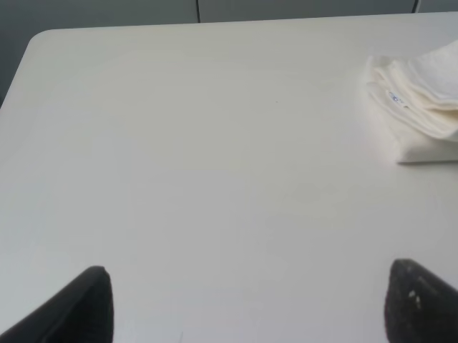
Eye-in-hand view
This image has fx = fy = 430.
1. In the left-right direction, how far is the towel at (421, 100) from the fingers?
Right by 0.208 meters.
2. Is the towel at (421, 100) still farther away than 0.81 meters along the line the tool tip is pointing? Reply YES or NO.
NO.
